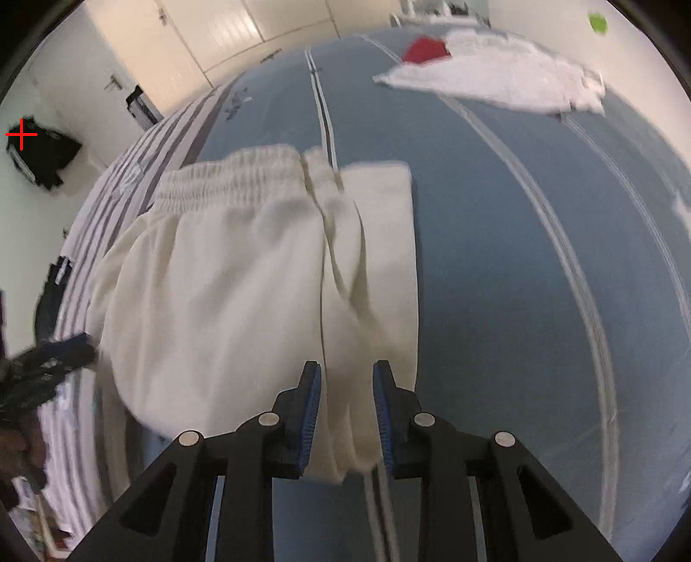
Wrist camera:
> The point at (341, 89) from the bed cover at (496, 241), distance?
31.8 cm
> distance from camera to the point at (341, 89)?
30.6 cm
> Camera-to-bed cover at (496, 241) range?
17.4 cm
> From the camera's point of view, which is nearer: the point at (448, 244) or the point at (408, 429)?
The point at (408, 429)
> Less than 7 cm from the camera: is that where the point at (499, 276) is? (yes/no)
No
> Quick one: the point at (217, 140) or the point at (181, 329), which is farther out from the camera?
The point at (217, 140)
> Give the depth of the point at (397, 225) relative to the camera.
18.3 cm
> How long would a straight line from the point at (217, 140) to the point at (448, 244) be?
38.3 cm
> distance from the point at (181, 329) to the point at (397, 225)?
17.4 cm
